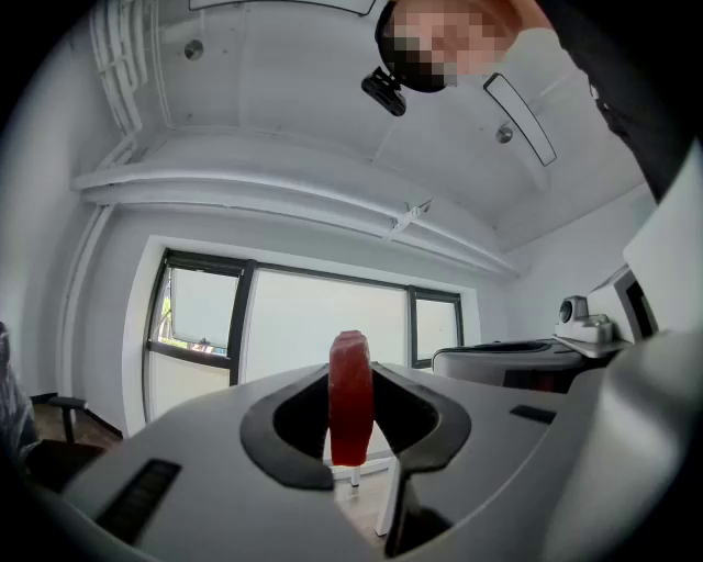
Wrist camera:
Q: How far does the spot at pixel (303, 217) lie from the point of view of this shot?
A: 117.3 cm
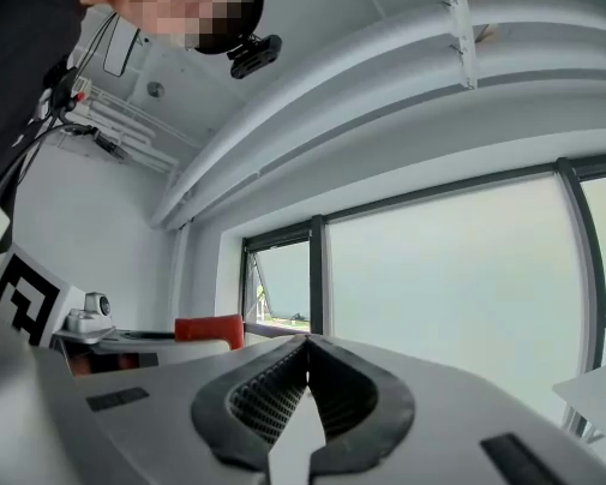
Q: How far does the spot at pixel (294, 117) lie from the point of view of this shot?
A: 78.6 cm
